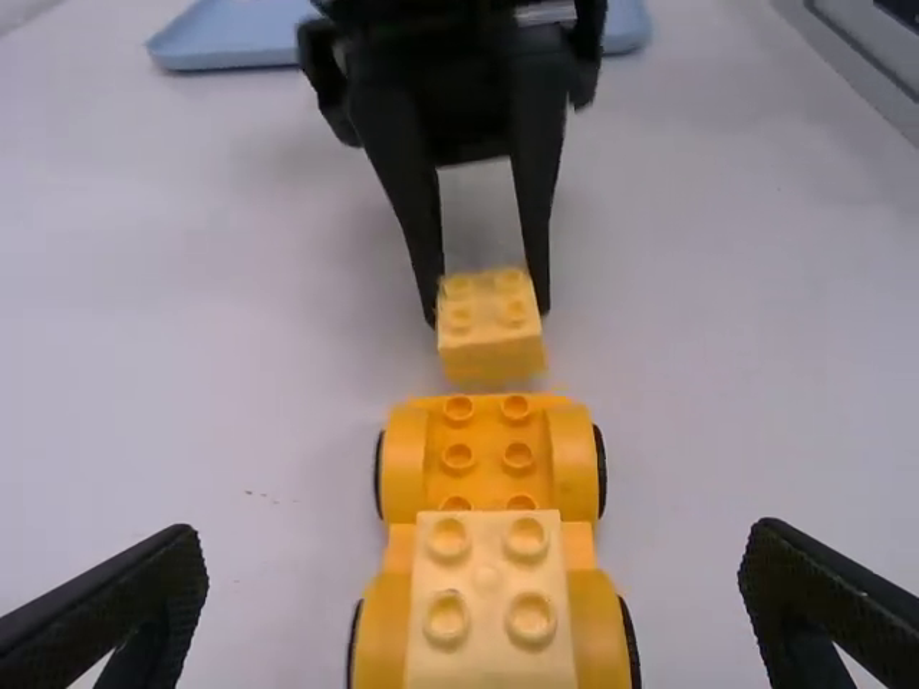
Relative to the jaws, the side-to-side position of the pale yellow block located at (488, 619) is 3 mm right.
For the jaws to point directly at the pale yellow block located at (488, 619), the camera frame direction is down.
